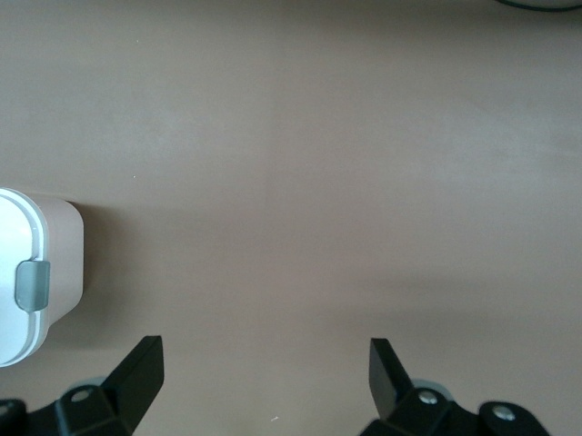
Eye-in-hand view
### Looking at this photo, what's the depth of the spot at (235, 256)? I need it in inches.
23.8 inches

### For this image, determine the depth of the spot at (492, 289). I need it in inches.
24.3 inches

### what is distance of the spot at (64, 33) to the camera
I need it in inches.
22.3 inches

### Roughly how far is the spot at (235, 256) from the spot at (64, 33) in the actual scene? I need it in inches.
18.1 inches

